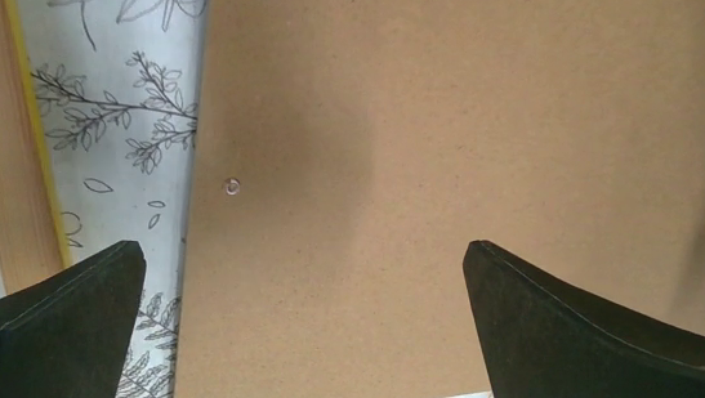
Compute the depth of the spot at (619, 211) in camera coordinates. In mm, please. Digits only.
256

Guess how far the spot at (71, 360) is from the lens. In mm, please. Digits only.
101

What's the spatial distance between the spot at (619, 211) and the spot at (344, 291), in mm? Digits only.
135

From the camera, how far is the spot at (477, 52), in mm? Digits only.
198

Estimate the distance from the camera to the spot at (536, 23). In mm, please. Digits only.
205

Quick one: depth of the spot at (344, 291), in mm? Digits only.
205

